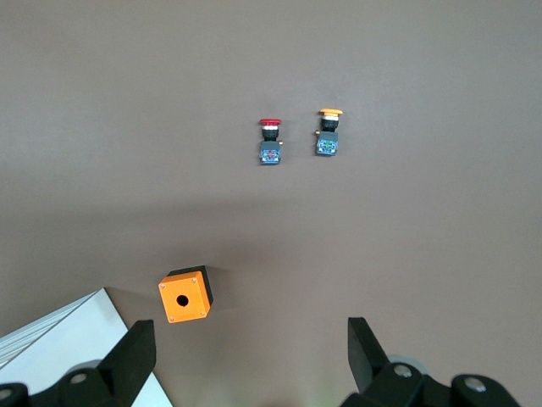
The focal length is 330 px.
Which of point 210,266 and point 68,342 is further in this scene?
point 210,266

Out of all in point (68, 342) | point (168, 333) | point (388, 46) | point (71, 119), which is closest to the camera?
point (68, 342)

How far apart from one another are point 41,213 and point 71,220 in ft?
0.195

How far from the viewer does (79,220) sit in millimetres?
630

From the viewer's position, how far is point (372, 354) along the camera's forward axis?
11.6cm

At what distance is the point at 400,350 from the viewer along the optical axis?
2.148ft

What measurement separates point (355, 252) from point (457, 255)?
0.194 meters

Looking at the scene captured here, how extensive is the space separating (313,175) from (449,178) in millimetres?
246

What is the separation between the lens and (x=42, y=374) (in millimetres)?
450

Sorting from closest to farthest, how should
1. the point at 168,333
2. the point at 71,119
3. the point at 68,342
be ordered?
1. the point at 68,342
2. the point at 71,119
3. the point at 168,333

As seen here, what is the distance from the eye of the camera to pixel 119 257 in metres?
0.640

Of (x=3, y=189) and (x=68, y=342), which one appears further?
(x=3, y=189)

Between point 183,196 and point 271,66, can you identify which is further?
point 183,196

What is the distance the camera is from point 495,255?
0.614 meters

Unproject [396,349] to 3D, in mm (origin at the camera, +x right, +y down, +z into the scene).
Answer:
(249, 291, 655)

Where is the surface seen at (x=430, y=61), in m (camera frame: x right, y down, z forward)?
(0.271, -0.246, 0.559)

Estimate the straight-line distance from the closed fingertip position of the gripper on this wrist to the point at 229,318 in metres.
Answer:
0.525

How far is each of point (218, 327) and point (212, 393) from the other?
152 millimetres

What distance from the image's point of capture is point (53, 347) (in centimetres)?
48.2

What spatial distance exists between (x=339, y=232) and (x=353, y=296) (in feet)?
0.433

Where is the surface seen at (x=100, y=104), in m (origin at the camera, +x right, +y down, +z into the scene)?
(-0.314, -0.182, 0.591)

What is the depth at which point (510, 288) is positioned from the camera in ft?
2.050

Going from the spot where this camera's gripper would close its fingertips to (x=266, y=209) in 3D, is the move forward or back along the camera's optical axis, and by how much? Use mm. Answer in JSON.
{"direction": "forward", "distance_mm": 451}

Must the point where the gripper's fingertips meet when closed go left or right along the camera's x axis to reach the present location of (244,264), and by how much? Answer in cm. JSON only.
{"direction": "left", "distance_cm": 4.5}

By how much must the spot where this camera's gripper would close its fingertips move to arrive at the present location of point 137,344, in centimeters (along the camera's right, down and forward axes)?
(-4.3, -0.4, -3.3)

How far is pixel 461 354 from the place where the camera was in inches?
25.66

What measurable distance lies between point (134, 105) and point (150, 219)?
8.29 inches
